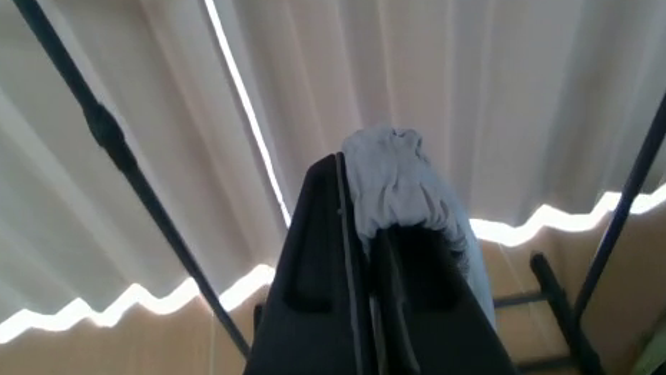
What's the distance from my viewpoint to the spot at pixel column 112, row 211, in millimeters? approx. 1058 mm
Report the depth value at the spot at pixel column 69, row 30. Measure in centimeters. approx. 71.7 cm
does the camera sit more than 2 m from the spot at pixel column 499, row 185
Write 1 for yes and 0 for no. 0
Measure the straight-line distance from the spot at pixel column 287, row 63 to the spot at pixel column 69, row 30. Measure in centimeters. approx. 35.6 cm
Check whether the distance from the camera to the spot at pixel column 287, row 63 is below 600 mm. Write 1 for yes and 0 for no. 0
